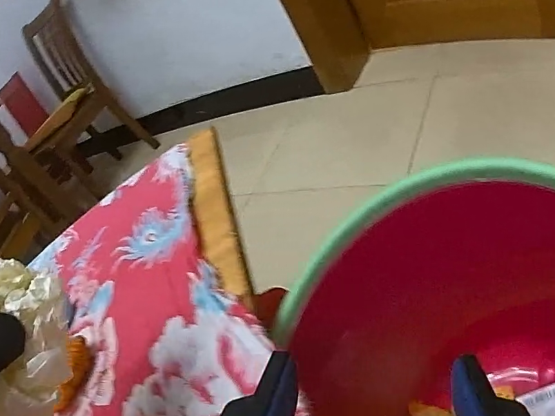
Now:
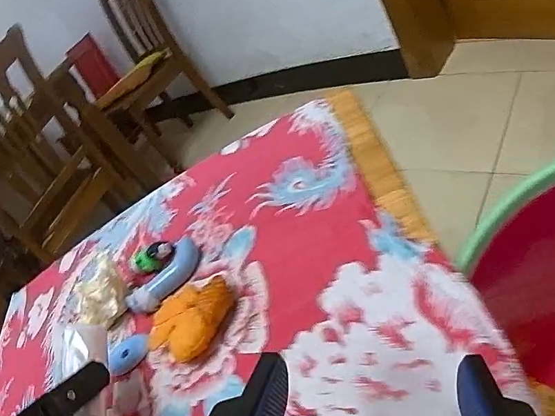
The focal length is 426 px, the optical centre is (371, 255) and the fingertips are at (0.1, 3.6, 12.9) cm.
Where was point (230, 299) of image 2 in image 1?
[88, 354]
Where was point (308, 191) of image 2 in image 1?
[156, 243]
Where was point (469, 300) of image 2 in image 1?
[262, 353]
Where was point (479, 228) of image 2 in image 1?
[308, 265]
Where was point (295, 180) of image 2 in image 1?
[147, 232]
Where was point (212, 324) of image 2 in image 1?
[75, 378]
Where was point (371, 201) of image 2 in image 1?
[200, 252]
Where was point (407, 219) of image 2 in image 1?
[225, 269]
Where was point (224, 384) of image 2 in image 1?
out of view
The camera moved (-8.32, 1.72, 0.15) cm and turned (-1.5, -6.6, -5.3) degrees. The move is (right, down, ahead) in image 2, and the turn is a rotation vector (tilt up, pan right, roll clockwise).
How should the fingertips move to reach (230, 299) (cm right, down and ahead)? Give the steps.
In image 1: (88, 354)
Lens distortion: too large to triangulate
Estimated depth ≈ 26.7 cm
Right of the camera ≈ -9.3 cm
Down from the camera ≈ 2.9 cm
From the fingertips = (right, down, depth) - fingertips = (-9.3, 2.9, 26.7) - (0.1, 3.6, 12.9) = (-9.4, -0.7, 13.8) cm
If I closed now, would that point be between the fingertips? no
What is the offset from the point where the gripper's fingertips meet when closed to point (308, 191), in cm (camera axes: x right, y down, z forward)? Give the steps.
In image 1: (156, 243)
Lens distortion: too large to triangulate
Estimated depth ≈ 31.6 cm
Right of the camera = (x - centre x) × depth / focal length = (308 - 371) × 31.6 / 426 = -4.7 cm
Down from the camera = (y - centre y) × depth / focal length = (191 - 255) × 31.6 / 426 = -4.7 cm
From the fingertips = (right, down, depth) - fingertips = (-4.7, -4.7, 31.6) - (0.1, 3.6, 12.9) = (-4.8, -8.3, 18.7) cm
If I closed now, would that point be between the fingertips? no
